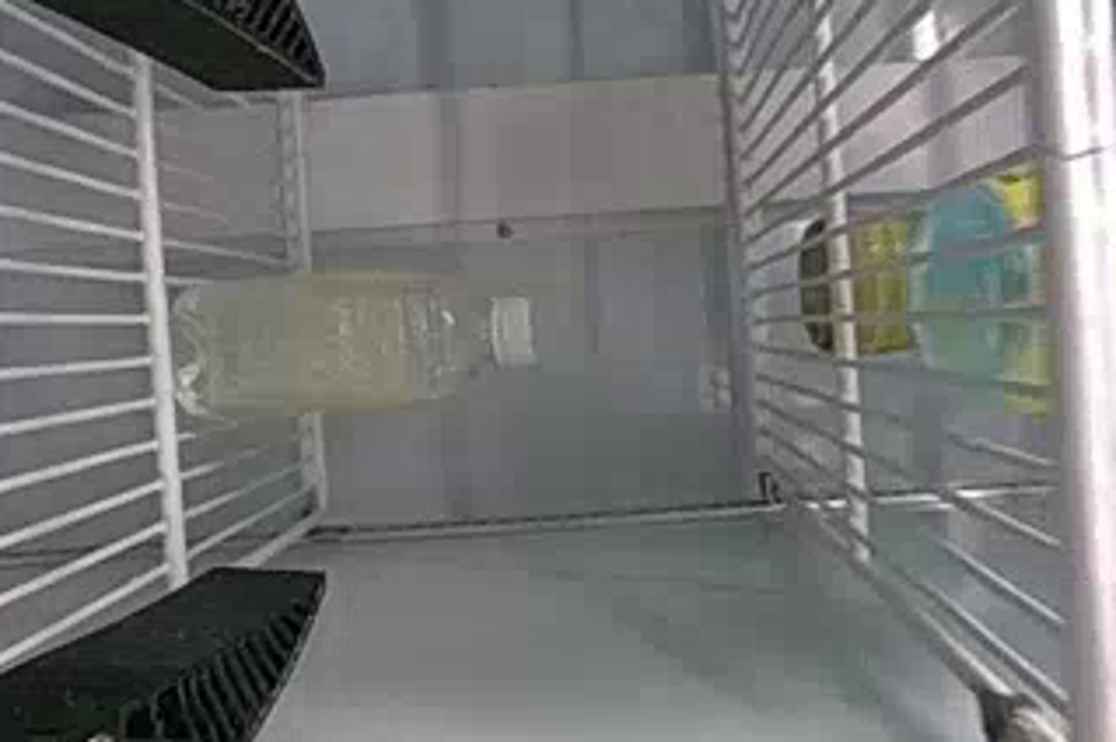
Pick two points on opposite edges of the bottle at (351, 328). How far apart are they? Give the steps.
Real size ~ 5.8 cm
Edges: (348, 275), (357, 407)
Apparent size = sqrt((357 - 348)**2 + (407 - 275)**2) = 132 px
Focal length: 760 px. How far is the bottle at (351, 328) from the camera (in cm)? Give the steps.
Depth = focal length * real size / apparent size = 760 * 5.8 / 132 = 33.4 cm
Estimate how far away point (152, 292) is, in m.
0.300
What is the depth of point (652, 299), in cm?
50.1
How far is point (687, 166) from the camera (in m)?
0.479
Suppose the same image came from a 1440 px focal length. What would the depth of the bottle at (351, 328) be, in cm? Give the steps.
Depth = focal length * real size / apparent size = 1440 * 5.8 / 132 = 63.3 cm
